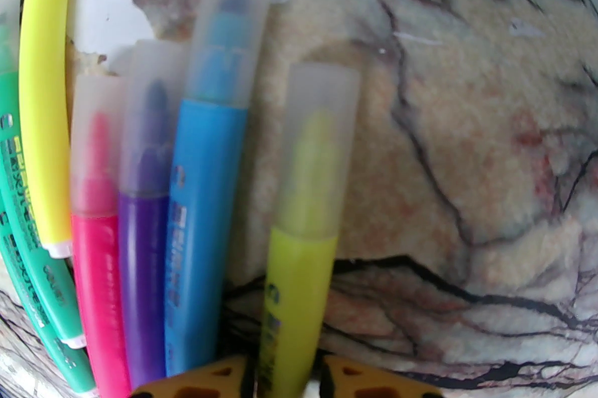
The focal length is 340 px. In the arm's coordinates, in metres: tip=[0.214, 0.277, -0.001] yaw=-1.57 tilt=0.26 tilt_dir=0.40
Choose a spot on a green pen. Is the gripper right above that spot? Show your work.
Green pen: pixel (50, 277)
Where the gripper would land: (296, 343)
Error right in the image ≈ -0.079 m
Error up in the image ≈ 0.018 m
Image right, in the arm's axes = (cos(yaw), sin(yaw)) = (cos(-1.57), sin(-1.57)) = (0.001, -1.000)
Image up, in the arm's axes = (-sin(yaw), cos(yaw)) = (1.000, 0.001)
Move = error right * image right + error up * image up = -0.079 * (0.001, -1.000) + 0.018 * (1.000, 0.001) = (0.018, 0.079) m
Target = tip + move = (0.214, 0.277) + (0.018, 0.079) = (0.232, 0.356) m
Length of the move = sqrt(0.018^2 + 0.079^2) = 0.081 m
Lined up (within 0.02 m)? 0.081 >= 0.02, so no
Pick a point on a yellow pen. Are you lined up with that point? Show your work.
Yellow pen: pixel (324, 91)
Where the gripper would land: (296, 343)
Error right in the image ≈ 0.007 m
Error up in the image ≈ 0.069 m
Image right, in the arm's axes = (cos(yaw), sin(yaw)) = (cos(-1.57), sin(-1.57)) = (0.001, -1.000)
Image up, in the arm's axes = (-sin(yaw), cos(yaw)) = (1.000, 0.001)
Move = error right * image right + error up * image up = 0.007 * (0.001, -1.000) + 0.069 * (1.000, 0.001) = (0.069, -0.007) m
Target = tip + move = (0.214, 0.277) + (0.069, -0.007) = (0.283, 0.270) m
Length of the move = sqrt(0.069^2 + (-0.007)^2) = 0.069 m
Lined up (within 0.02 m)? 0.069 >= 0.02, so no
